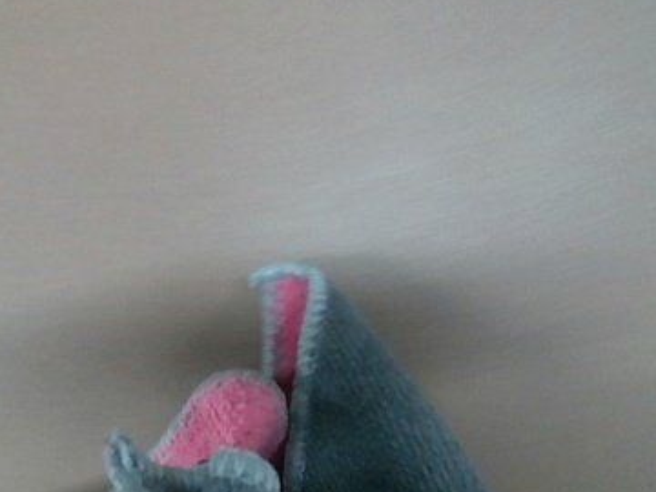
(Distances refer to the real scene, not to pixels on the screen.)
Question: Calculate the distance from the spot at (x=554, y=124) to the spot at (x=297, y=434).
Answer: roughly 10.7 centimeters

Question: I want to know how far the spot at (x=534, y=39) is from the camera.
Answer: roughly 19.5 centimeters

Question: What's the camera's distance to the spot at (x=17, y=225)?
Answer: roughly 19.6 centimeters

